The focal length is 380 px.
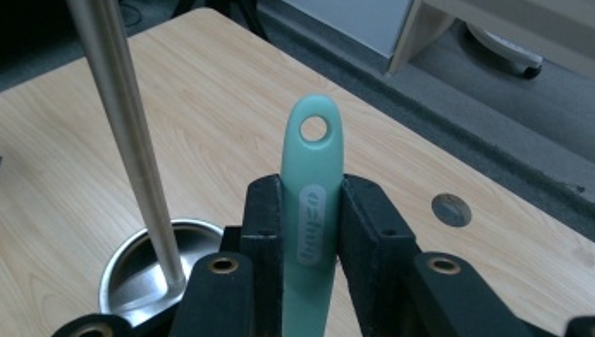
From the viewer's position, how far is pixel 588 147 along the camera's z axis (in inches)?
58.06

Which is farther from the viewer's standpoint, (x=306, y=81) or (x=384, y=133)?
(x=306, y=81)

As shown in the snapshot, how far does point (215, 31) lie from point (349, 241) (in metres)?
0.627

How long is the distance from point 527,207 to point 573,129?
1333 millimetres

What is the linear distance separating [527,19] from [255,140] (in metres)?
1.138

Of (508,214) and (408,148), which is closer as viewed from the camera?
(508,214)

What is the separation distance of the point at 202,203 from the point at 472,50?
69.48 inches

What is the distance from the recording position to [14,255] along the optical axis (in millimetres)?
358

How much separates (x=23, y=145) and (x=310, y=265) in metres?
0.485

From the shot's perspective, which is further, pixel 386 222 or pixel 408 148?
pixel 408 148

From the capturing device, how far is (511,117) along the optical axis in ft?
5.030

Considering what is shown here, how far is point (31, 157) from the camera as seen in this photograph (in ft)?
1.430

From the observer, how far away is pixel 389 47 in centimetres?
154.9

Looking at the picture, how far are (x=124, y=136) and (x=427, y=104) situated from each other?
1481 mm

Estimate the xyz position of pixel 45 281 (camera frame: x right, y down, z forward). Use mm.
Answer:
(-246, 110, 347)

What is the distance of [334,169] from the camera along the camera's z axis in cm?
9.9

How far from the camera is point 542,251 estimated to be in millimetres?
445

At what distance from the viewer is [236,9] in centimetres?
181.3

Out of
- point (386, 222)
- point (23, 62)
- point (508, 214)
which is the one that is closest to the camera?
point (386, 222)

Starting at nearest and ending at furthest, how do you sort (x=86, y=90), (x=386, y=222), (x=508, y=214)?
1. (x=386, y=222)
2. (x=508, y=214)
3. (x=86, y=90)

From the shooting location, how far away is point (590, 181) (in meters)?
1.360

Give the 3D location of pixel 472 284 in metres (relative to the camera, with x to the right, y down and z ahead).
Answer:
(0.030, 0.020, 0.064)

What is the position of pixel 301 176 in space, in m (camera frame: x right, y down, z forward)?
(0.001, 0.002, 0.098)
